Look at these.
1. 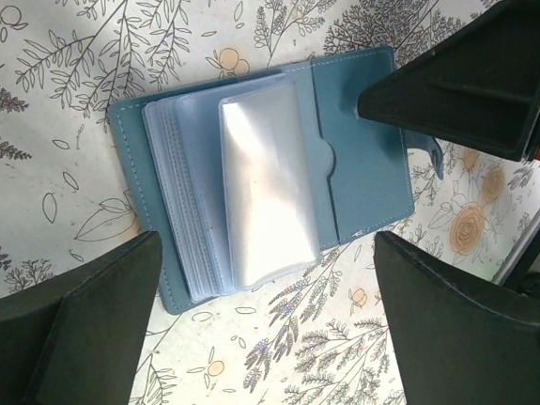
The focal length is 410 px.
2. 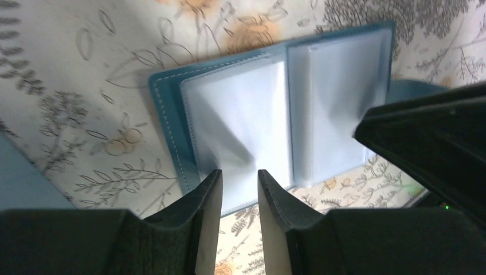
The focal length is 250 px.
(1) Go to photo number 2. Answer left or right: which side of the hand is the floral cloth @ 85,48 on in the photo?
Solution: left
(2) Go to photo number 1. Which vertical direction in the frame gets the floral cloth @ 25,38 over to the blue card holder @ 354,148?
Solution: down
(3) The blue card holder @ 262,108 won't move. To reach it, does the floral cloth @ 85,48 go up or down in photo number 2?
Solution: down
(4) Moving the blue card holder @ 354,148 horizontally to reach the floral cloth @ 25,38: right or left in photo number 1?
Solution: left
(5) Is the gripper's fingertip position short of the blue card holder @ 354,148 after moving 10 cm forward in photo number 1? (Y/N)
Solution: N.
